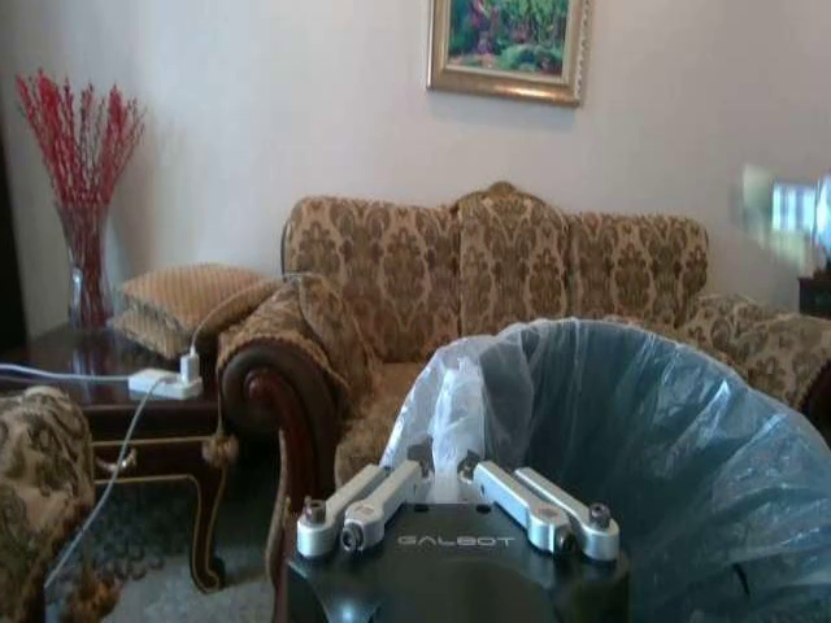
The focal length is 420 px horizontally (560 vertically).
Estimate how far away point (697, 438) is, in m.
0.249
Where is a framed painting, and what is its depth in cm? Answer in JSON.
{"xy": [509, 48], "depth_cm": 209.3}
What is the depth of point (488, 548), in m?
0.153
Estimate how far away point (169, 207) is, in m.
1.911
